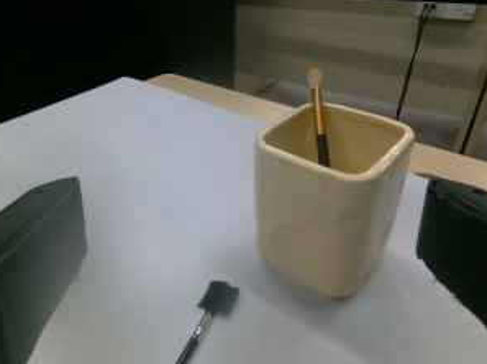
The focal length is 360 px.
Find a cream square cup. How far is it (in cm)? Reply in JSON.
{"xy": [327, 207], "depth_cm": 20.6}
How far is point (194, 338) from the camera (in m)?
0.24
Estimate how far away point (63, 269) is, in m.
0.08
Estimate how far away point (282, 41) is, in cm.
161.8
